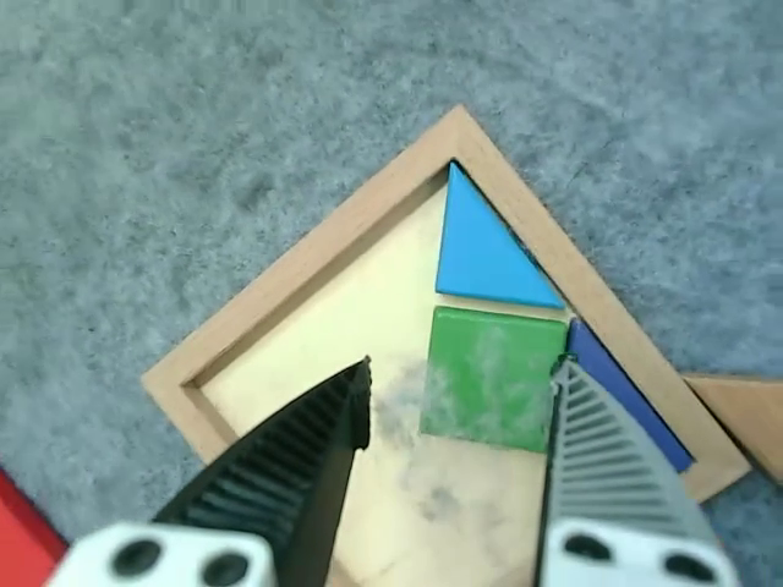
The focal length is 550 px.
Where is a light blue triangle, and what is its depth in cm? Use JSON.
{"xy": [485, 265], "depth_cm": 14.2}
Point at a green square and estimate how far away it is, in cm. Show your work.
Location: (487, 394)
Edges: (483, 441), (501, 314)
Apparent size = √((501 − 483)² + (441 − 314)²) = 128 px
Actual size ≈ 3.4 cm
Depth = focal length × actual size / apparent size = 550 × 3.4 / 128 = 14.6 cm
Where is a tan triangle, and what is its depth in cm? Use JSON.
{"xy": [746, 402], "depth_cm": 13.6}
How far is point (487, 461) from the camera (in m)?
0.15
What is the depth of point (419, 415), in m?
0.15
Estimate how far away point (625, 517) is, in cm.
8.0
